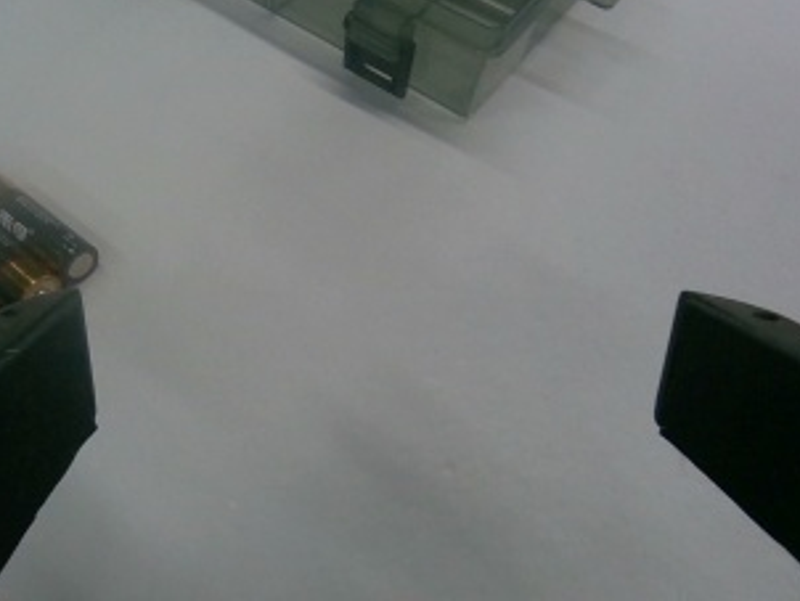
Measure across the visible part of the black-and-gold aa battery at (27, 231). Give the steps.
True size ≈ 1.3 cm
Edge pixels: (18, 243), (45, 210)
Size in pixels = √((45 − 18)² + (243 − 210)²) = 43 px
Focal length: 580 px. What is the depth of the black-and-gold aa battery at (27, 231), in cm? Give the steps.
Distance from the camera = focal length × true size ÷ size in pixels = 580 × 1.3 ÷ 43 = 17.5 cm
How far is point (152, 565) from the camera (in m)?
0.150
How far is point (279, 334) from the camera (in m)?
0.178
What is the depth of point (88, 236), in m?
0.195
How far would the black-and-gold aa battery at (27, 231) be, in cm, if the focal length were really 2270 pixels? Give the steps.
Distance from the camera = focal length × true size ÷ size in pixels = 2270 × 1.3 ÷ 43 = 68.6 cm
